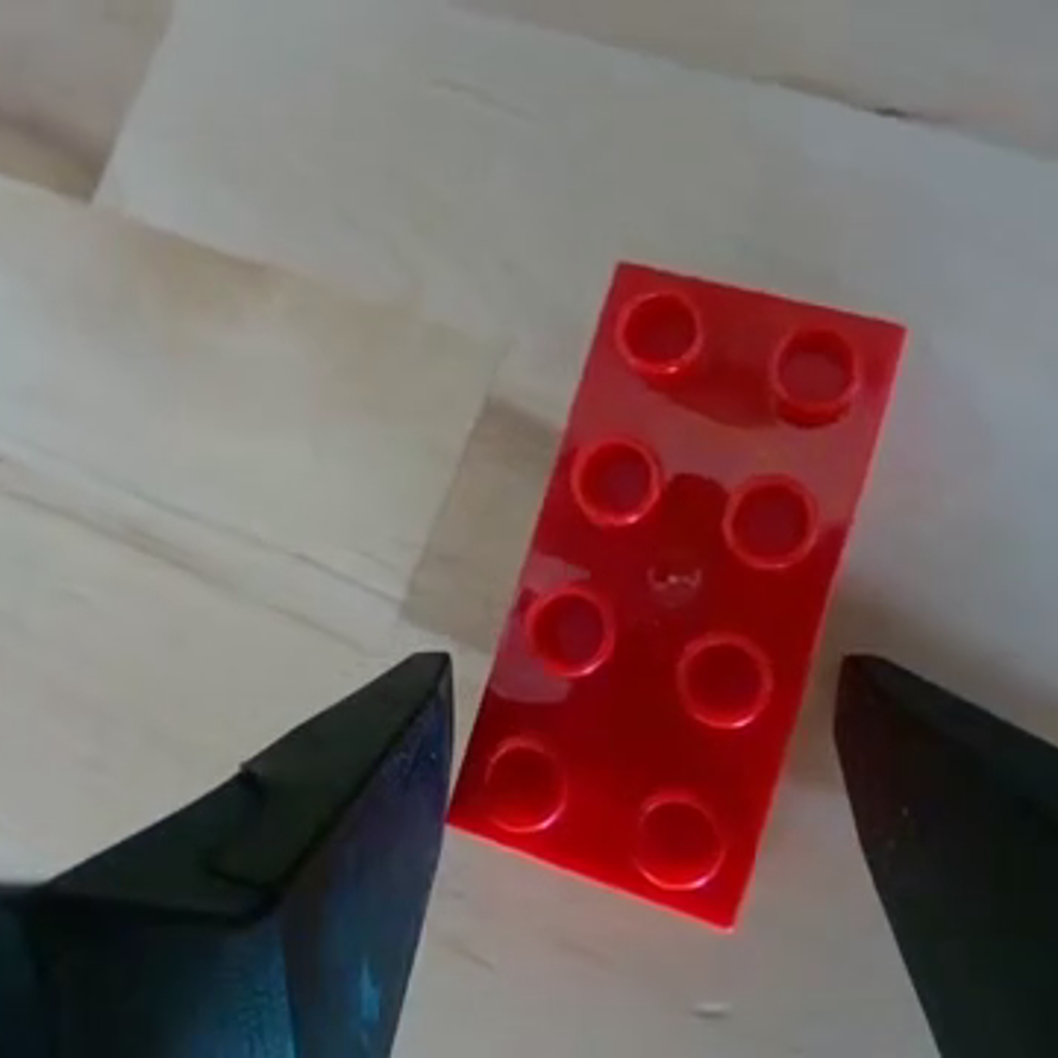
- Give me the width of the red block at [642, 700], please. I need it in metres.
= 0.030
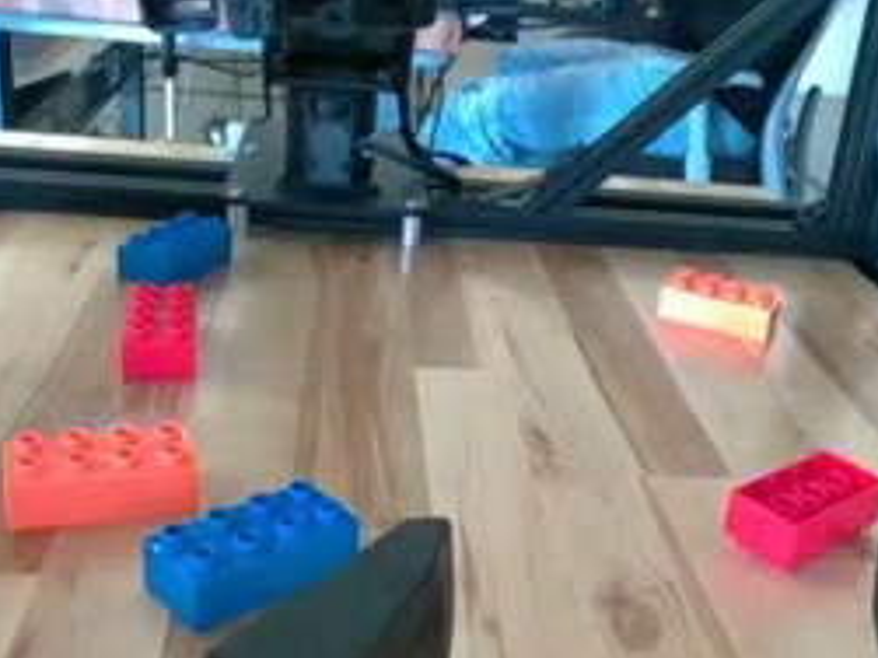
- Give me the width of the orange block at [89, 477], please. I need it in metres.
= 0.033
